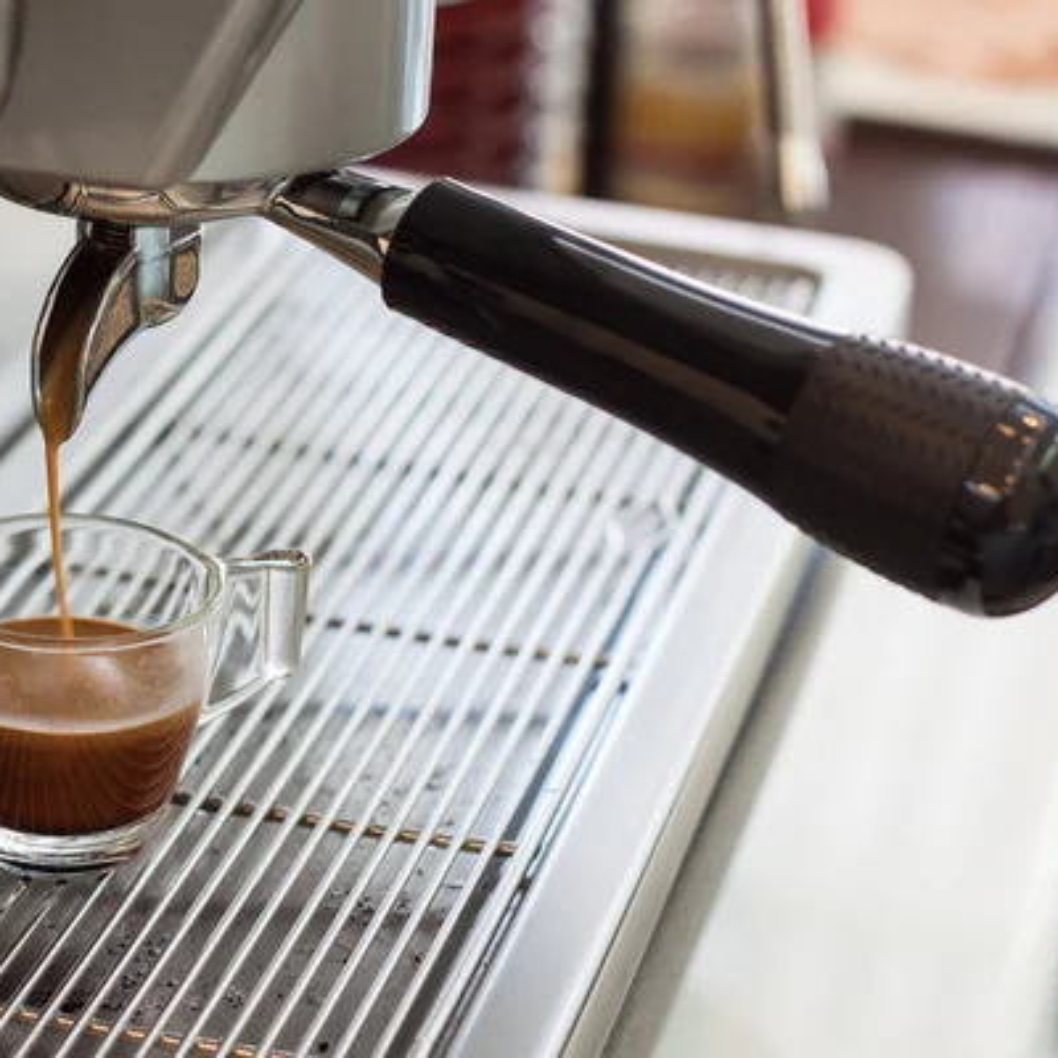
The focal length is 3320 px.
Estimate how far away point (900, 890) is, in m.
0.707
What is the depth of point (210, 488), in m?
0.769
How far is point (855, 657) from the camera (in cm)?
78.1
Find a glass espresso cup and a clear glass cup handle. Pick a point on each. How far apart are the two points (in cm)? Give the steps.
Glass espresso cup: pixel (96, 686), depth: about 61.7 cm
Clear glass cup handle: pixel (260, 628), depth: about 65.4 cm
Gap in the image plane: about 3.1 cm
Depth gap = 65.4 - 61.7 = 3.7 cm
Total distance = sqrt(gap in the image plane^2 + depth gap^2) = sqrt(3.1^2 + 3.7^2) = 4.8 cm
